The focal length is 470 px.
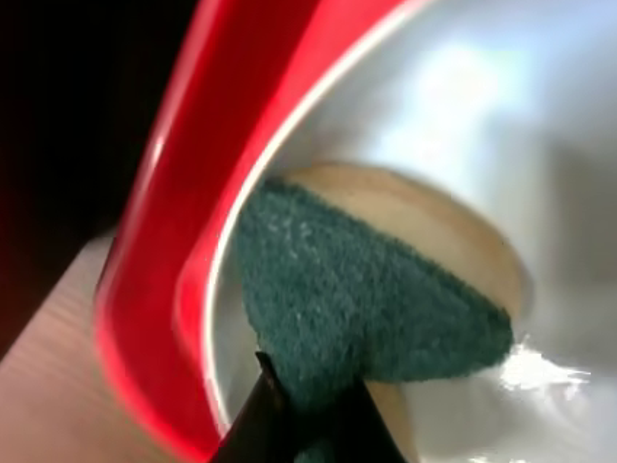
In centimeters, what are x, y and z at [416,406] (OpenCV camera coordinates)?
(2.5, 4.1, 11.0)

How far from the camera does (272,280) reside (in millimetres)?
76

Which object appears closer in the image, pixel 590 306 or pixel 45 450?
pixel 590 306

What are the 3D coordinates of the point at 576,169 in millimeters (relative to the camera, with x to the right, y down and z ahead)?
(45, -10, 79)

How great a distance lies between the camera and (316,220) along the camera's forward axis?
0.076 meters

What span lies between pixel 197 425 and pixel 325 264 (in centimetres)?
8.6

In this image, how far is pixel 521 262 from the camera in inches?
3.50

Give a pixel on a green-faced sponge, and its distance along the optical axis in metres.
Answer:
(354, 300), 0.077 metres

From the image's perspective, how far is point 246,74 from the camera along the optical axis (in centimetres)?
8.3

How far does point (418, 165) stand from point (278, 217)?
0.092 feet

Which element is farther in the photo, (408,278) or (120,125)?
(120,125)

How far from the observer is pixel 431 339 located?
0.279ft

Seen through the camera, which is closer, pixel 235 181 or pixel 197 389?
pixel 235 181

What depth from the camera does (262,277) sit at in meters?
0.076

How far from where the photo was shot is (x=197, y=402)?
0.451 ft

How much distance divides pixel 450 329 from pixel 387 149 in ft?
0.113

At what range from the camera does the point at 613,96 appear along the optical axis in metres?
0.072

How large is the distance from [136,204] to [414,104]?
0.055m
